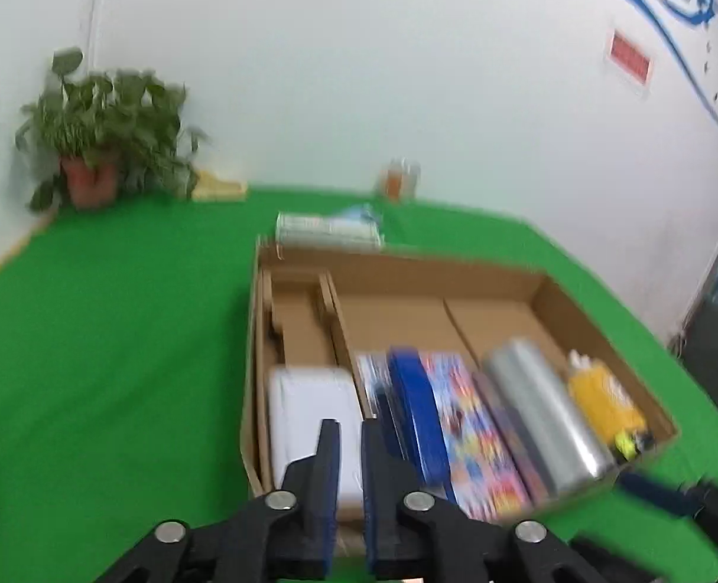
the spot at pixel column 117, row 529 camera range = 20.0cm
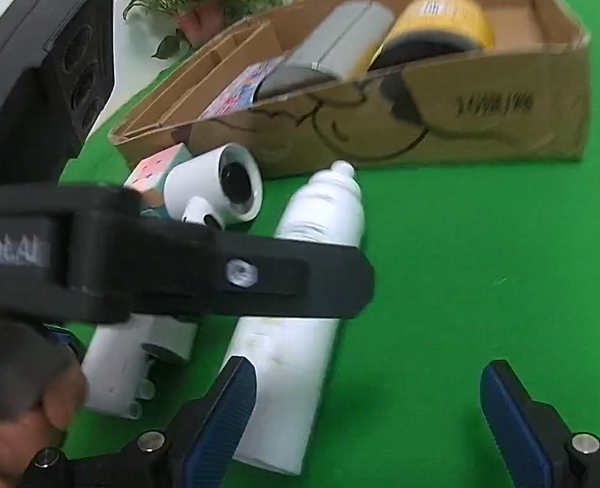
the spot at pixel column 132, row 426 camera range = 22.2cm
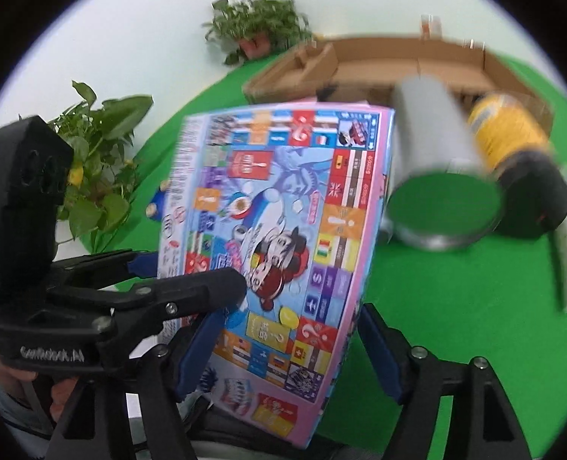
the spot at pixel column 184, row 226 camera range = 12.0cm
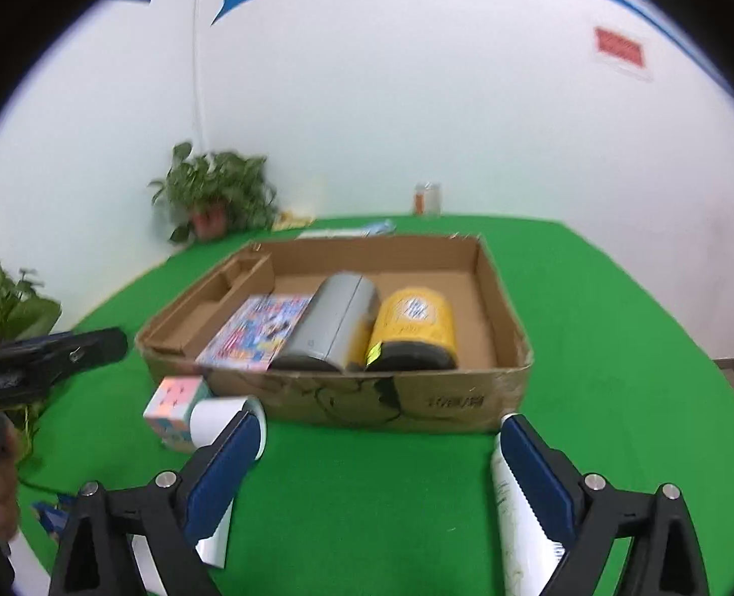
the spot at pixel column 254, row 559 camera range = 17.0cm
